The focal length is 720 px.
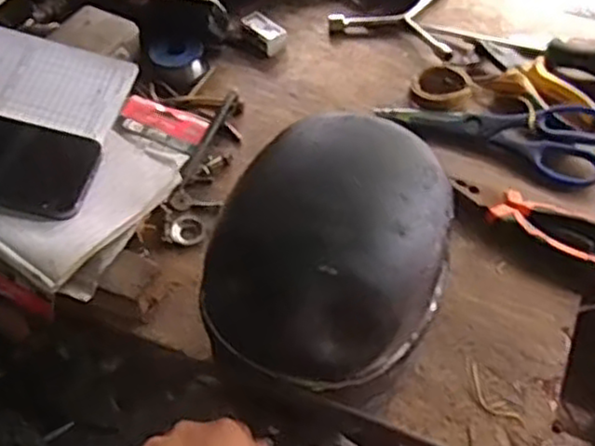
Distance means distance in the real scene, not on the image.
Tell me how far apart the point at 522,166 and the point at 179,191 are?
0.997 ft

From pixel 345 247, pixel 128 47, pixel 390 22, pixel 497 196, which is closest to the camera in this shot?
pixel 345 247

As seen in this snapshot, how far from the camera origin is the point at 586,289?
0.579 m

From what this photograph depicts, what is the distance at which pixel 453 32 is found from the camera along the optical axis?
76.1 centimetres

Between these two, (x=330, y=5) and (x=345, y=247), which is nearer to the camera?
(x=345, y=247)

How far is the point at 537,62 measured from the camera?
714 mm

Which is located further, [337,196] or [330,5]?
[330,5]

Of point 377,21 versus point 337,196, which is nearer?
point 337,196

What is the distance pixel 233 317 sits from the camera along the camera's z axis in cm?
41.8

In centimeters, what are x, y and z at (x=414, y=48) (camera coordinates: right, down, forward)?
(12.1, -18.2, 76.0)

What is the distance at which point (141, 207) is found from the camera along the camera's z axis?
0.578 metres

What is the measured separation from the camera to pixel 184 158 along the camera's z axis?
0.655 meters

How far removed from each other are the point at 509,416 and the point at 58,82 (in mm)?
468

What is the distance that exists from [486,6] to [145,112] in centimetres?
38.6

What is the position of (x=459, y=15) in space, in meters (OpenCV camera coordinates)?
(0.175, -0.226, 0.797)

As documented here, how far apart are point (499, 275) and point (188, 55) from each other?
0.369 m

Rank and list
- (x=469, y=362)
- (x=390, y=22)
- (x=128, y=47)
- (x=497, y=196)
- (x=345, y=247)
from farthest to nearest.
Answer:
(x=390, y=22)
(x=128, y=47)
(x=497, y=196)
(x=469, y=362)
(x=345, y=247)

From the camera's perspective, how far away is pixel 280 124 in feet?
2.262

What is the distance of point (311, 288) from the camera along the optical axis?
0.391m

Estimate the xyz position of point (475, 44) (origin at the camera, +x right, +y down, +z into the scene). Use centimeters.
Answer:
(17.8, -18.0, 74.0)

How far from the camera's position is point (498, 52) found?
73.2cm

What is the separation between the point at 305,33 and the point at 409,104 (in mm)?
150

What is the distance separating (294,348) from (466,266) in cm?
24.3
